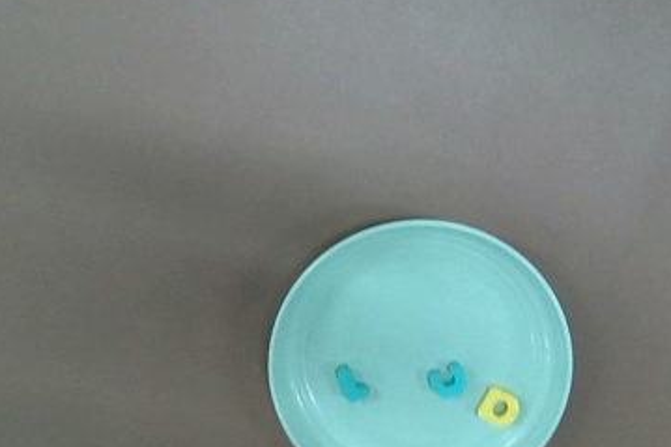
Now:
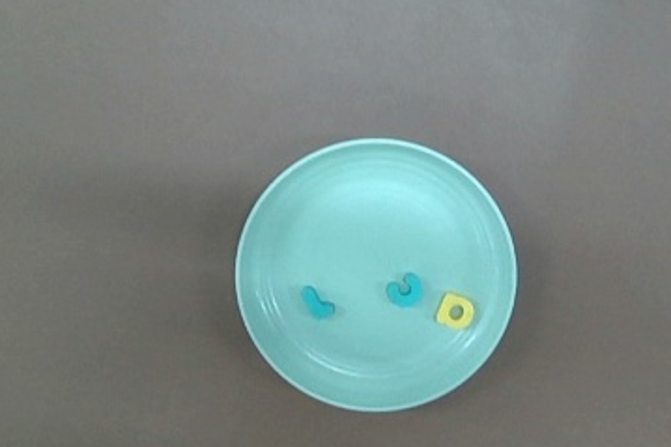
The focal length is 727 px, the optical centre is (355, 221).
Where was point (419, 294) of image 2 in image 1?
[462, 385]
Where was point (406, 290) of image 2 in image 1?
[449, 380]
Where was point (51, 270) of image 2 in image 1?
[66, 319]
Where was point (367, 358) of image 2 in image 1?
[398, 446]
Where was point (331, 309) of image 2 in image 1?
[366, 391]
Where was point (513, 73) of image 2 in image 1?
[589, 162]
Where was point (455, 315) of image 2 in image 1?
[498, 411]
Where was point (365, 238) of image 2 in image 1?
[411, 320]
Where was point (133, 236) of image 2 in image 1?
[159, 293]
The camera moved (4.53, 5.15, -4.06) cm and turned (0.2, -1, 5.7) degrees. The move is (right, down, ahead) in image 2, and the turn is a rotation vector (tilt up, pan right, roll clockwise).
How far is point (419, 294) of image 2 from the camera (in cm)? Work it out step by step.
In image 1: (462, 385)
Lens distortion: small
Without the rotation = (462, 385) rotated by (-0.2, 1, -5.7) degrees = (491, 376)
Disparity in y = 376 - 294 = 82 px
Pixels from centre = 376 - 221 = 155 px
Depth = (focal length * move down - pixels from centre * move ahead) / disparity = (727 * 5.15 - 155 * (-4.06)) / 82 = (3744.05 - (-629.3)) / 82 = 4373.35 / 82 = 53.3 cm
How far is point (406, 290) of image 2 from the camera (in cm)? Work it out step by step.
In image 1: (449, 380)
Lens distortion: small
Without the rotation = (449, 380) rotated by (-0.2, 1, -5.7) degrees = (478, 372)
Disparity in y = 372 - 290 = 82 px
Pixels from centre = 372 - 221 = 151 px
Depth = (focal length * move down - pixels from centre * move ahead) / disparity = (727 * 5.15 - 151 * (-4.06)) / 82 = (3744.05 - (-613.06)) / 82 = 4357.11 / 82 = 53.1 cm
